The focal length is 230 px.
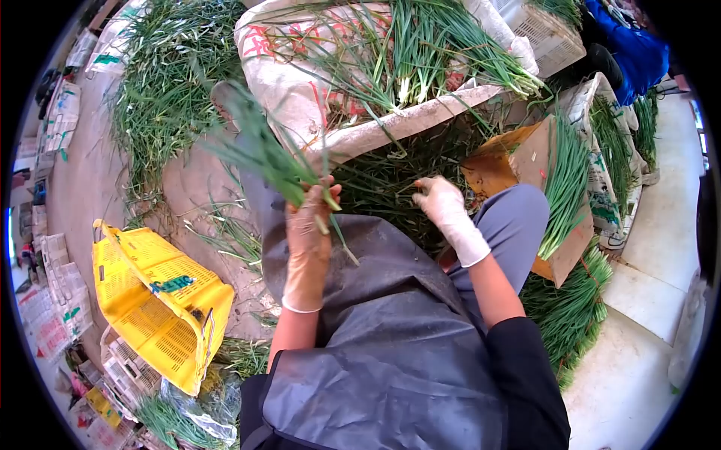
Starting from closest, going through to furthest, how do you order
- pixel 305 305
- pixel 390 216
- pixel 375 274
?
pixel 305 305 → pixel 375 274 → pixel 390 216

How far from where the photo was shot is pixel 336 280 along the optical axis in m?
0.447

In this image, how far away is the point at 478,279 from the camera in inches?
14.28

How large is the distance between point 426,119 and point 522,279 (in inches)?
15.45

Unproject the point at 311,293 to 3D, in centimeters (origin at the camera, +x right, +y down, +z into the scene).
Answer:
(-8.1, 10.1, 34.2)

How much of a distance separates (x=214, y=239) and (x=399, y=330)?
824 millimetres

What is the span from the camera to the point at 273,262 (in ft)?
1.414

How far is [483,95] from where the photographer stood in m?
0.400

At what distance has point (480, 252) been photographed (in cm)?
34.1

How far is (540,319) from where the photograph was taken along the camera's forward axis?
27.53 inches

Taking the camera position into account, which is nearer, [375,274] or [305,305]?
[305,305]

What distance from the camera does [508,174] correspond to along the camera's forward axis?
537 mm

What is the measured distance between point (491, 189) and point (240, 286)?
40.28 inches

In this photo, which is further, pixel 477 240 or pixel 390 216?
pixel 390 216

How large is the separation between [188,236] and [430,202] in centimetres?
96.4

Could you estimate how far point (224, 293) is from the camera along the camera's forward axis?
28.98 inches

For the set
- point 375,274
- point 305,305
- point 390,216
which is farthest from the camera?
point 390,216

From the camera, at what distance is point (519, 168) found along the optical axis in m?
0.476

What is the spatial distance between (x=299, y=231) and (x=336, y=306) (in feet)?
0.545

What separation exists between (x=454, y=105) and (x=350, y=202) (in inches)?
13.35

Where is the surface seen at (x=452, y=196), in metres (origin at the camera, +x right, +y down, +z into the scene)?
(0.154, -0.054, 0.377)

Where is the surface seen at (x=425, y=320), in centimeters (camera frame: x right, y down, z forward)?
(8.8, 13.1, 30.1)
